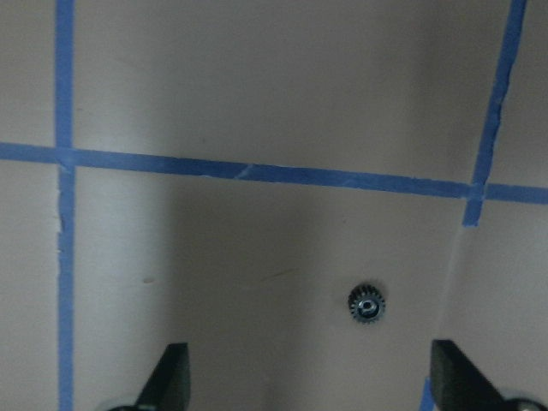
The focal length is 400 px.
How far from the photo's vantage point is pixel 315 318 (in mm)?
254

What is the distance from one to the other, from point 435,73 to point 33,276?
267mm

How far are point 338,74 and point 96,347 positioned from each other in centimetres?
22.6

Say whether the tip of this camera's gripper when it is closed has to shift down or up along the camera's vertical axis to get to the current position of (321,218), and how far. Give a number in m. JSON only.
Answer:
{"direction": "up", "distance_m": 0.050}

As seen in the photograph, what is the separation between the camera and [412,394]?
0.876ft

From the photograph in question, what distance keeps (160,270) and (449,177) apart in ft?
0.60

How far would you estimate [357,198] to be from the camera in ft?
0.78

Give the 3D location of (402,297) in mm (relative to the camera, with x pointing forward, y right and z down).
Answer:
(251, 80, 57)

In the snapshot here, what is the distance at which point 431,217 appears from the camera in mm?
240

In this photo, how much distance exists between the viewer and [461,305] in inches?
9.97

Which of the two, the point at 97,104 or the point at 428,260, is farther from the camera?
the point at 428,260

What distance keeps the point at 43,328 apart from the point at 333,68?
0.788 ft

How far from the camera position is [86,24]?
0.703 ft

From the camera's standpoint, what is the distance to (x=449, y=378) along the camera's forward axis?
128 millimetres

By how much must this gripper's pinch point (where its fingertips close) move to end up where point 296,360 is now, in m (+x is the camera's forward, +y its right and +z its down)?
(0.100, 0.001, 0.043)

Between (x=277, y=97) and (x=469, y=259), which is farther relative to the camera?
(x=469, y=259)

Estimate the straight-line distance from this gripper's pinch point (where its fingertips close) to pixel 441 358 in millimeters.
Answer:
51

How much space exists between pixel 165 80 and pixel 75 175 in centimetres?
7.6

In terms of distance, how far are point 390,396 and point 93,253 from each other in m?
0.21

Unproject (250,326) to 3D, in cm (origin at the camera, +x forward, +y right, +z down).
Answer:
(25.5, -1.7, 7.7)

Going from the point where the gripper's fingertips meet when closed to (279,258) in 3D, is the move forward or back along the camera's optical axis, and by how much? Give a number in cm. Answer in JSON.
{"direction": "forward", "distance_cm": 8.4}

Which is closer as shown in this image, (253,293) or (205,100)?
(205,100)

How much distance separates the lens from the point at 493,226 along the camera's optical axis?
242mm

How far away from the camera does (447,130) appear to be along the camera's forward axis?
229 mm

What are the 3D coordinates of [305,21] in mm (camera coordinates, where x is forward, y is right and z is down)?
(215, 16, -101)
